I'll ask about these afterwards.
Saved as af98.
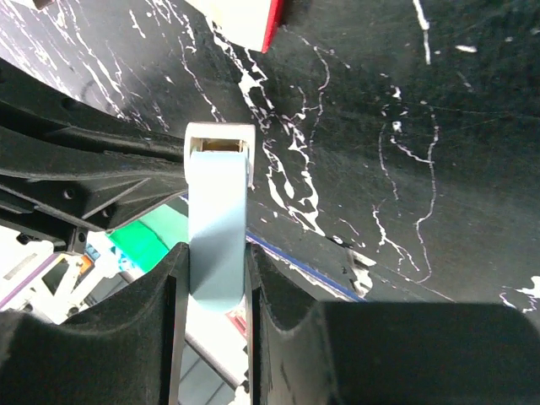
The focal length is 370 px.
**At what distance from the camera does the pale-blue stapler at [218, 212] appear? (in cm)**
12.4

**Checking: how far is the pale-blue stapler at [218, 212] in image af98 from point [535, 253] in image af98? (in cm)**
11.1

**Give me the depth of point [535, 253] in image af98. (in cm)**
13.5

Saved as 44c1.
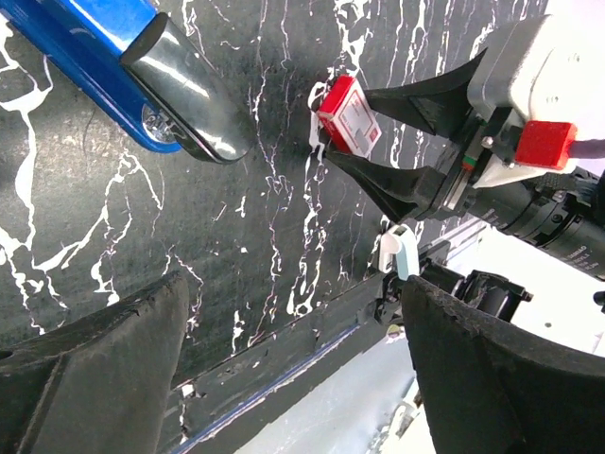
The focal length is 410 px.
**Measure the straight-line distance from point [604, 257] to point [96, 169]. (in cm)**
29.0

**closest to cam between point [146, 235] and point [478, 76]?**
point [478, 76]

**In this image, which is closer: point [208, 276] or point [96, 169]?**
point [96, 169]

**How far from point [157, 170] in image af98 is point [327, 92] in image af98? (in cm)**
9.5

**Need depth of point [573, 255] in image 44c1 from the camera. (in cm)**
25.3

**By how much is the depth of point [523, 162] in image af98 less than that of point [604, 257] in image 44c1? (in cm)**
13.3

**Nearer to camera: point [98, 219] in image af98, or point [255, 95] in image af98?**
point [255, 95] in image af98

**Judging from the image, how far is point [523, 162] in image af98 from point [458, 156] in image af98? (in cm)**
1.8

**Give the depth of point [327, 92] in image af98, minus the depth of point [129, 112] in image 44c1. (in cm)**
-4.7

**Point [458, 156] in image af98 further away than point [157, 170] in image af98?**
No

